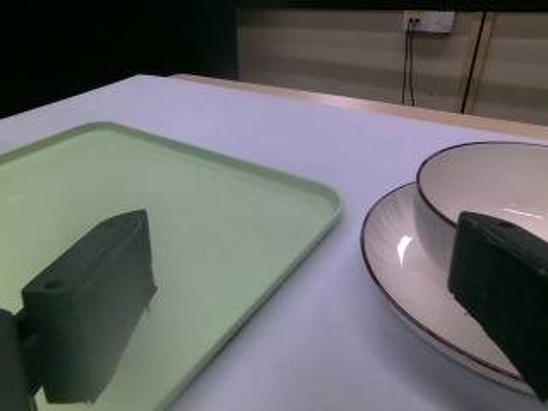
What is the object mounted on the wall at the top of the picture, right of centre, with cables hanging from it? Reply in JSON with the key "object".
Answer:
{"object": "electrical outlet"}
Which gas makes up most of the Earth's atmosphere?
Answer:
Nitrogen
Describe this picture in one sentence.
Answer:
A gripper's two dark fingers reach over a white table holding a light green tray on the left and a white, dark-rimmed bowl sitting on a matching plate on the right.
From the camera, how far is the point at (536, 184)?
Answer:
9.2 in
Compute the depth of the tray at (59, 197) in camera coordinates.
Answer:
13.8 in
